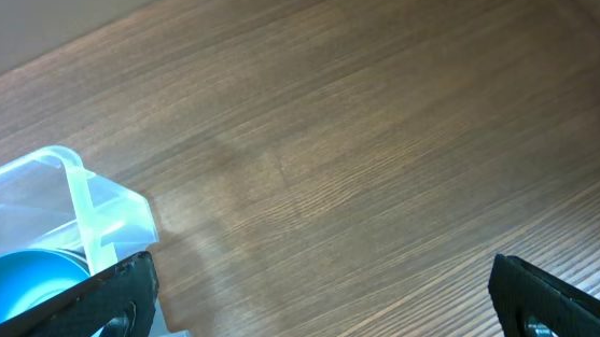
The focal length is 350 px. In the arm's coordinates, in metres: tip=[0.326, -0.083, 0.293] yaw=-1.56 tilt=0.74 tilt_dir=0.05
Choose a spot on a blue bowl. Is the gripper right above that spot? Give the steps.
Blue bowl: at (35, 274)
Spot straight below the gripper: (341, 257)
Error right in the picture ~ -0.310 m
Error up in the picture ~ -0.020 m
Picture right, in the arm's axes = (cos(yaw), sin(yaw)) = (cos(-1.56), sin(-1.56)) = (0.011, -1.000)
Picture up, in the arm's axes = (-sin(yaw), cos(yaw)) = (1.000, 0.011)
Move = error right * picture right + error up * picture up = -0.310 * (0.011, -1.000) + (-0.020) * (1.000, 0.011) = (-0.023, 0.310) m
New position = tip + move = (0.326, -0.083) + (-0.023, 0.310) = (0.303, 0.227) m
Distance to move = sqrt((-0.023)**2 + 0.310**2) = 0.311 m
Lined up (within 0.02 m)? 0.311 >= 0.02, so no
